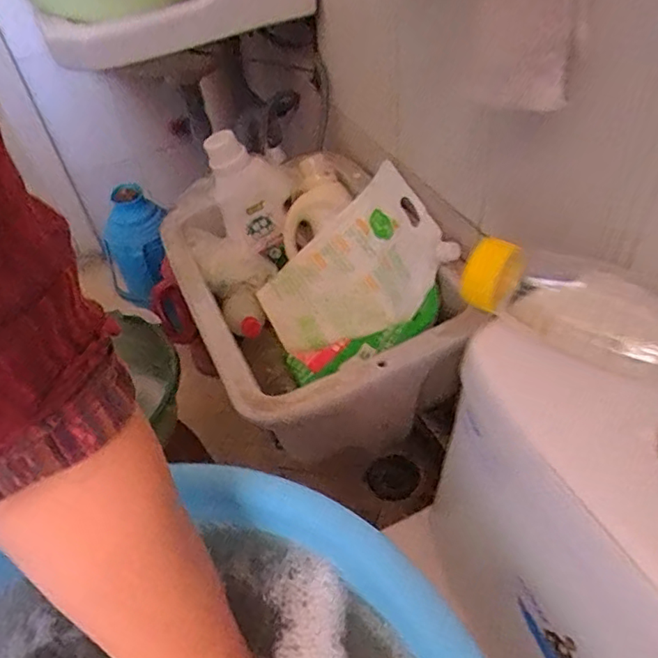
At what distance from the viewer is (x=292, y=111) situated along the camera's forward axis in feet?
3.50

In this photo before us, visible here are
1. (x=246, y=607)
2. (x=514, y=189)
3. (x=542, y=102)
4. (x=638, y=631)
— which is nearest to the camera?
(x=638, y=631)

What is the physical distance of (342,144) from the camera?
0.96m

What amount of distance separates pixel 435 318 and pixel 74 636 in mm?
510

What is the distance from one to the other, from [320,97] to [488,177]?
42.1cm

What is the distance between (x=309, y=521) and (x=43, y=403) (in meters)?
0.22

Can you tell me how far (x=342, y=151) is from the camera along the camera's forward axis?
96.4cm

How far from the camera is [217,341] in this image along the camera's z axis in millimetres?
696

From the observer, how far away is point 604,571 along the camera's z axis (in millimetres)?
321

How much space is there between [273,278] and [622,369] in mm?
577

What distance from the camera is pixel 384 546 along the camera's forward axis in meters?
0.36

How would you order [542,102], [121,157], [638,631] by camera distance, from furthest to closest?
[121,157] → [542,102] → [638,631]

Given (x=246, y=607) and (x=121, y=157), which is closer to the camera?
(x=246, y=607)

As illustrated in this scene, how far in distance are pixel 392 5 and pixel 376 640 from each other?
62.8 cm

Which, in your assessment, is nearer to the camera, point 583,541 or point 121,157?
point 583,541

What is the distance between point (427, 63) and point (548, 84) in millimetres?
231

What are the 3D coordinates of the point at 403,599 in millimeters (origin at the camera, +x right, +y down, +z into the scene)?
(47, 168, 343)

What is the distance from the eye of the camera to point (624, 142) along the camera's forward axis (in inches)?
18.64

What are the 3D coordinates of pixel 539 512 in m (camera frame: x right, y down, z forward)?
(0.140, 0.123, 0.368)

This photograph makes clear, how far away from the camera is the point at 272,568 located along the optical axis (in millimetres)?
396

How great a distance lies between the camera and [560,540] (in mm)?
355

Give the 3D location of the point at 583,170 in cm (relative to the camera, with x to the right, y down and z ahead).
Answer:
(25.5, -15.9, 55.3)
